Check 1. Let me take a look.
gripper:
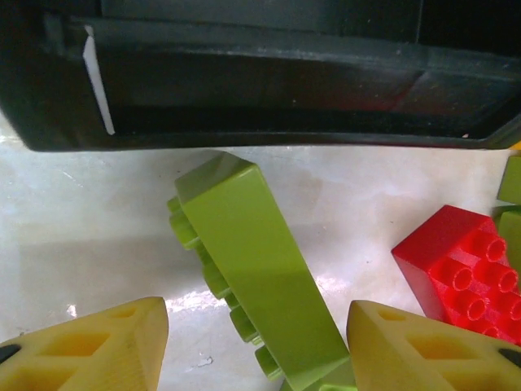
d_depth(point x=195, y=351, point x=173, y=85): 2 inches
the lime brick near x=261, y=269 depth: 3 inches
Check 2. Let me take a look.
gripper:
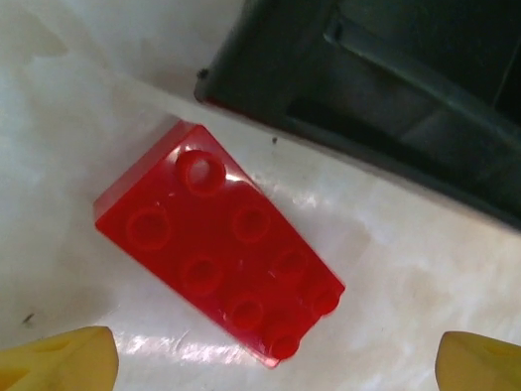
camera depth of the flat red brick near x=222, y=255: 4 inches
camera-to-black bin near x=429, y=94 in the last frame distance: 3 inches
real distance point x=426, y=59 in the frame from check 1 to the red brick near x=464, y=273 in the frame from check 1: 3 inches
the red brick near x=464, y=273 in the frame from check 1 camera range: 4 inches
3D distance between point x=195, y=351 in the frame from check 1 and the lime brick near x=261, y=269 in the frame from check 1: 2 inches
